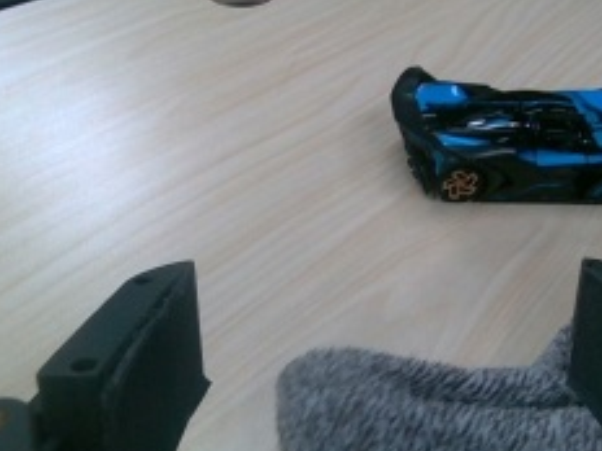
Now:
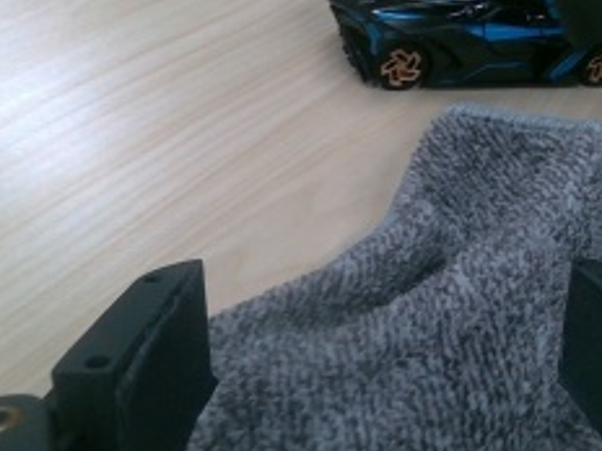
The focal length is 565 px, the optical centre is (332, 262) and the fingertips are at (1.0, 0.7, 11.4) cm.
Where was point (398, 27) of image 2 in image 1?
[459, 152]
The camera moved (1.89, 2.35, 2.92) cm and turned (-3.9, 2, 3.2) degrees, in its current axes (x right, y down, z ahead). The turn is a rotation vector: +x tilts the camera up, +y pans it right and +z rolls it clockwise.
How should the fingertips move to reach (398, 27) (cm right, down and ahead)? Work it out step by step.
Match in image 1: (459, 152)
Lens distortion: small
Corrected for the turn = (459, 152) rotated by (3.9, -2, -3.2) degrees = (433, 106)
Parallax in y = 106 - 27 = 79 px
Pixels from centre = 106 - 262 = -156 px
Depth = (focal length * move down - pixels from centre * move ahead) / parallax = (565 * 2.35 - (-156) * 2.92) / 79 = (1327.75 - (-455.52)) / 79 = 1783.27 / 79 = 22.6 cm
Right of the camera = (x - centre x) * depth / focal length = (398 - 332) * 22.6 / 565 = 2.6 cm
Down from the camera = (y - centre y) * depth / focal length = (27 - 262) * 22.6 / 565 = -9.4 cm
Offset = (right, down, depth) - fingertips = (2.6, -9.4, 22.6) - (1.0, 0.7, 11.4) = (1.6, -10.1, 11.2) cm
Is that point where the fingertips would close? no
